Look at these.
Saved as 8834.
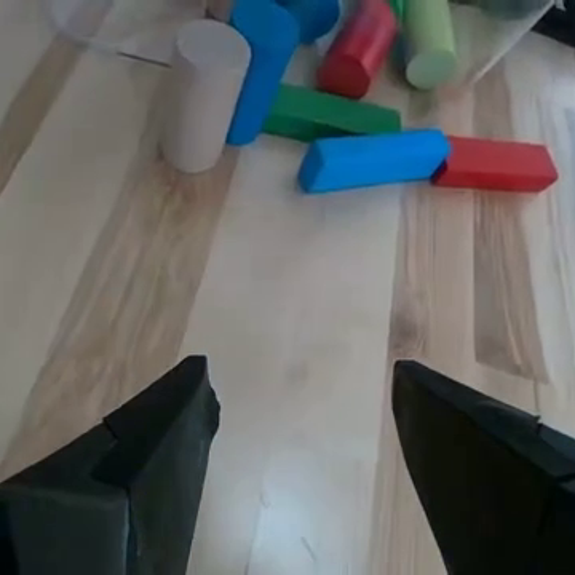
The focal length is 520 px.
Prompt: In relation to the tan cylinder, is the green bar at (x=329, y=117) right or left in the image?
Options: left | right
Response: right

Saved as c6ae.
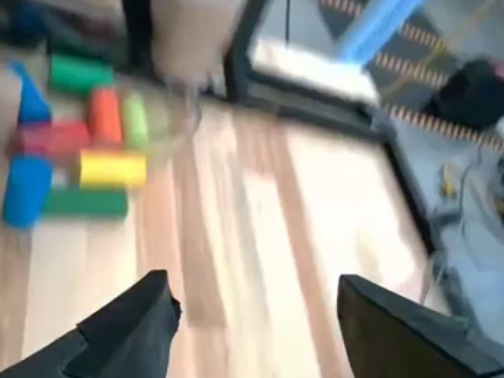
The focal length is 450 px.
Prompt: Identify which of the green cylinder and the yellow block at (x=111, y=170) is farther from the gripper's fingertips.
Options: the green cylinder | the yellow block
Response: the green cylinder

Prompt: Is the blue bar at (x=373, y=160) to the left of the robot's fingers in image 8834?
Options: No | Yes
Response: No

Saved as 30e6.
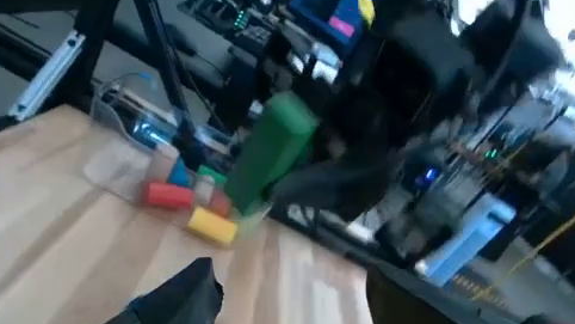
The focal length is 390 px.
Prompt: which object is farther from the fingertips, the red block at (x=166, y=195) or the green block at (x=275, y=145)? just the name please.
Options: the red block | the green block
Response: the red block

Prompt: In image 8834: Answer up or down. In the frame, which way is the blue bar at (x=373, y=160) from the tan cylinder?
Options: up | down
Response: down

